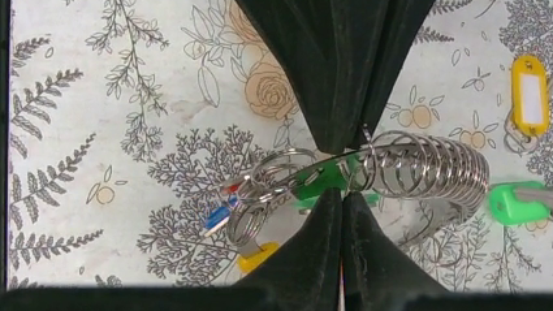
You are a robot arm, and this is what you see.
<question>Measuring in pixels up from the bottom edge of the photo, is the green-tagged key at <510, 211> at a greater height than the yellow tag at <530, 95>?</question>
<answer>no</answer>
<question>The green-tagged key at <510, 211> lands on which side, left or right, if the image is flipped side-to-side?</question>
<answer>left</answer>
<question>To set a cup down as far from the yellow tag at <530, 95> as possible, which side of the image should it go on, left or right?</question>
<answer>left</answer>
